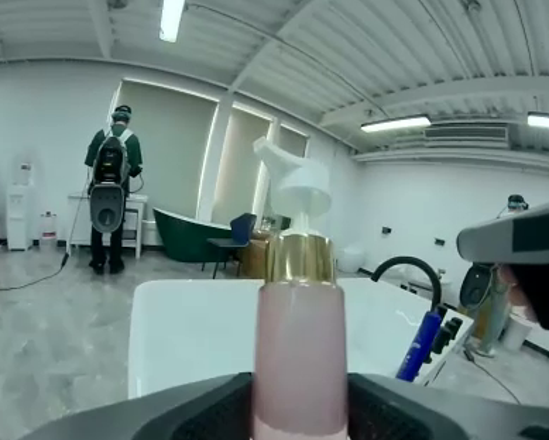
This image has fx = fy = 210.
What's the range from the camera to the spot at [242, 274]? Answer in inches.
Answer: 111.9 inches.
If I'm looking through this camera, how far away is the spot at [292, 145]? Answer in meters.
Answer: 4.476 meters.
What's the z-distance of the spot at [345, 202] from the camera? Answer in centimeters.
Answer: 513.7 centimeters.
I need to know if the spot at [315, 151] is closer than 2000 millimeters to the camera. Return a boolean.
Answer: False
